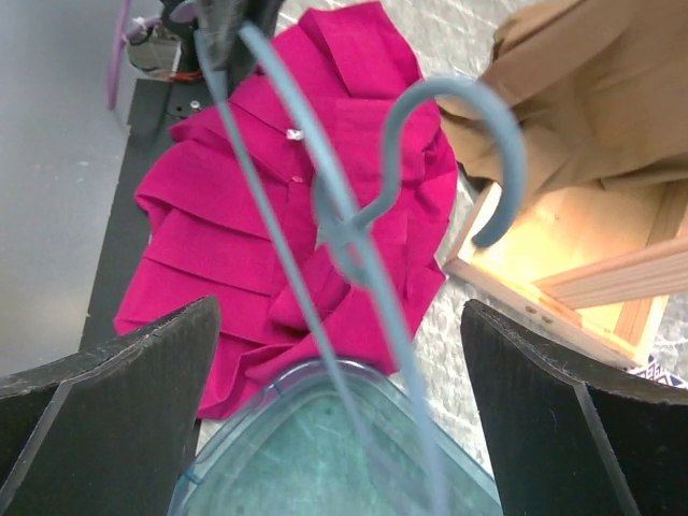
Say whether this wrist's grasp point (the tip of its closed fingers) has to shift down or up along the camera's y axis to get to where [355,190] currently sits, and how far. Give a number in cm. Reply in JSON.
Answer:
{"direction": "up", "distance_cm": 9.0}

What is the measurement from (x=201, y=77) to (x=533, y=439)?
21.98 inches

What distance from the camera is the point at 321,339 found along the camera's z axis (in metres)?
0.372

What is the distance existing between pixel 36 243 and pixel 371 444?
0.428 m

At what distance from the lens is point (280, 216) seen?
456 mm

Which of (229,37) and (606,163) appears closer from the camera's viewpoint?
(229,37)

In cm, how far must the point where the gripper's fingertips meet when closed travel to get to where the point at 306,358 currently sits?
25.1

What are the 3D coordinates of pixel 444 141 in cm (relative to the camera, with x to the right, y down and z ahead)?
(11.5, -14.3, 52.6)

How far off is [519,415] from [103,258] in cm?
48.4

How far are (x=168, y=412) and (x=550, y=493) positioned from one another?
0.091 meters

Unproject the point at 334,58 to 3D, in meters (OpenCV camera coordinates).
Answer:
(-0.022, -0.250, 0.532)

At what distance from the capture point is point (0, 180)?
0.473 meters

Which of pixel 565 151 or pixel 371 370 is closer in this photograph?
pixel 371 370

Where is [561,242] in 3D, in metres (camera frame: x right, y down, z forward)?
(0.265, -0.017, 0.532)

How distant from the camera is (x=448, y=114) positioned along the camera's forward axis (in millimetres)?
554

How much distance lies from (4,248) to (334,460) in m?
0.425

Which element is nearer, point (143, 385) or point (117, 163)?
point (143, 385)

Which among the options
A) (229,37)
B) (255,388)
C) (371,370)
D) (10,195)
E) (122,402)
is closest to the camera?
(122,402)

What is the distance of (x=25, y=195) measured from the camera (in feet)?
1.549

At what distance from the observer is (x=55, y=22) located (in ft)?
1.738

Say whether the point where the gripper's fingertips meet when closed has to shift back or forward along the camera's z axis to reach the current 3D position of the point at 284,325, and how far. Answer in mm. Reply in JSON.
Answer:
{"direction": "forward", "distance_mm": 265}

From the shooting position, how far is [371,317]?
384 millimetres

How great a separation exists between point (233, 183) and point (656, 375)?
1.777 feet

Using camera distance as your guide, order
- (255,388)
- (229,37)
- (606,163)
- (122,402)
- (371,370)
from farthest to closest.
(606,163), (255,388), (371,370), (229,37), (122,402)

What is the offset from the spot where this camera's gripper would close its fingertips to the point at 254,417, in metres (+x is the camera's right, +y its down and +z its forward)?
(-0.081, 0.124, 0.221)

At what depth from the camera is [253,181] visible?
1.524 ft

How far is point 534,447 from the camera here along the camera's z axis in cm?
8.9
